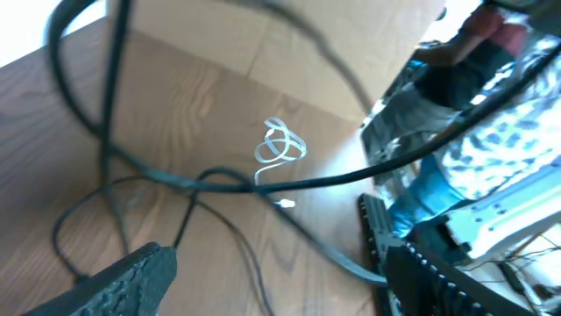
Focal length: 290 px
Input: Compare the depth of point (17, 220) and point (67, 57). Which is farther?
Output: point (67, 57)
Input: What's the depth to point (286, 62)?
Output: 82.7 centimetres
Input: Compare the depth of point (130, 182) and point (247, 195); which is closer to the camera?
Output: point (130, 182)
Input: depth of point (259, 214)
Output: 51.0 centimetres
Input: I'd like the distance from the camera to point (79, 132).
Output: 47.1 centimetres
